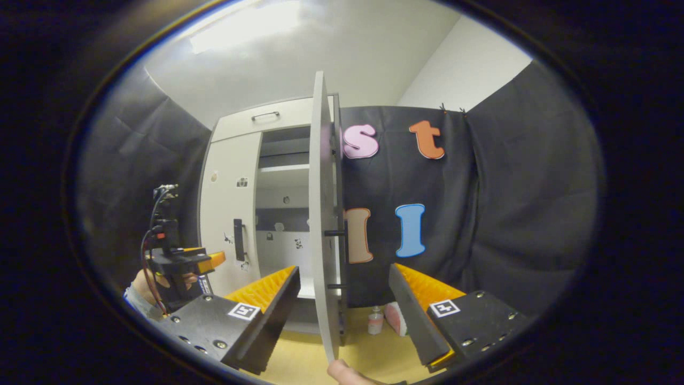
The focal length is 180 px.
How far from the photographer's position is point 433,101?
121.9 centimetres

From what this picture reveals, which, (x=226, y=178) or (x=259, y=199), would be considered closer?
(x=226, y=178)

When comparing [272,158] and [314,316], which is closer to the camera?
[314,316]

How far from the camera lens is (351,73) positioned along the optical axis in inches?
59.55

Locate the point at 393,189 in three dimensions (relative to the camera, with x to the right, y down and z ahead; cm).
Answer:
(25.0, -4.3, 82.6)

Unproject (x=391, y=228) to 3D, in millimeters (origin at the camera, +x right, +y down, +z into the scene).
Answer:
(239, 175, 807)

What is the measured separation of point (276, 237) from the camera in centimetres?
75.6

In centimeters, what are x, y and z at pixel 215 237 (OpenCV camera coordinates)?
(-42.4, 15.4, 43.8)

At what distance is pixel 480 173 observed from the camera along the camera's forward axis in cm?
77.9

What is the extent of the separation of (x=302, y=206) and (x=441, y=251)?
776mm

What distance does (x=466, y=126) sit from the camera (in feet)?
2.717

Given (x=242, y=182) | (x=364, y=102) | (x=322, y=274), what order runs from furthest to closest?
(x=364, y=102) > (x=242, y=182) > (x=322, y=274)

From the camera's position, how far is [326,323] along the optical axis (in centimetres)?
18.3

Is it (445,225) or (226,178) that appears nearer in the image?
(226,178)

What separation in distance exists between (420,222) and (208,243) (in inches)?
36.75

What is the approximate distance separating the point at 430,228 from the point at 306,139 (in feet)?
2.507

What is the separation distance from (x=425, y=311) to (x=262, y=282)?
0.123m

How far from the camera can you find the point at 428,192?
81.9 cm

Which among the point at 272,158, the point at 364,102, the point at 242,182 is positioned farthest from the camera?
the point at 364,102

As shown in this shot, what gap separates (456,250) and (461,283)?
296 mm

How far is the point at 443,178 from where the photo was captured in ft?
2.715

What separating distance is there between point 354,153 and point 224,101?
7.149 feet

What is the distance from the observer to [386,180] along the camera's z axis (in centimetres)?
83.2
